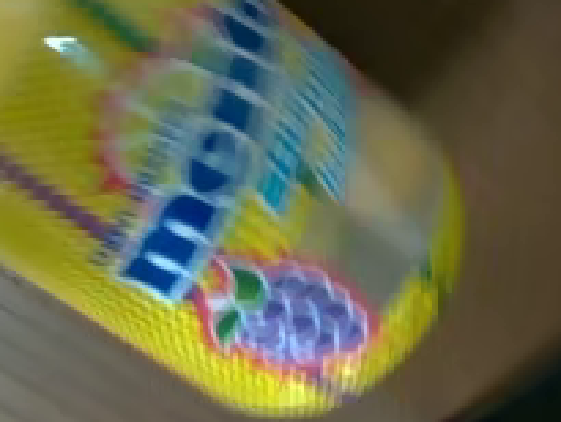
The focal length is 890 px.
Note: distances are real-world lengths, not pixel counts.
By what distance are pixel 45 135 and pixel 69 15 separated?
15mm

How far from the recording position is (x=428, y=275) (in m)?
0.137

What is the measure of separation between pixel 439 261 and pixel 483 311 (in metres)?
0.073

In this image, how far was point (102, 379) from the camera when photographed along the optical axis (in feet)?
0.654

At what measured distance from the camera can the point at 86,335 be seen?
0.193 metres

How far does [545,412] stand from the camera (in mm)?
213

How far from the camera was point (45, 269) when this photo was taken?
121mm

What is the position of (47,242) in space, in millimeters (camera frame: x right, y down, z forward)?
(-31, 4, 117)

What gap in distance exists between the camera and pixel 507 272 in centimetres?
20.4

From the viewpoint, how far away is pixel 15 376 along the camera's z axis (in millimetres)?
195

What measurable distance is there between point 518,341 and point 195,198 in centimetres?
12.0

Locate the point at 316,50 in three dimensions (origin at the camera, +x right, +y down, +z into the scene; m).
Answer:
(0.004, -0.023, 0.133)

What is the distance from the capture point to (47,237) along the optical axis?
0.116 m

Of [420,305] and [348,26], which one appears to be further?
[348,26]

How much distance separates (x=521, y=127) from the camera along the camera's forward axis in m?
0.188

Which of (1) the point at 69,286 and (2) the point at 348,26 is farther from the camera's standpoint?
(2) the point at 348,26

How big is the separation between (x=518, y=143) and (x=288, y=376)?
3.13 inches

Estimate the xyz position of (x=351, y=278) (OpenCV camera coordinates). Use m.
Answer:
(0.009, 0.010, 0.130)

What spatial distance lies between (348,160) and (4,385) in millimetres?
108

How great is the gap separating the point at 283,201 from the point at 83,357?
0.092m
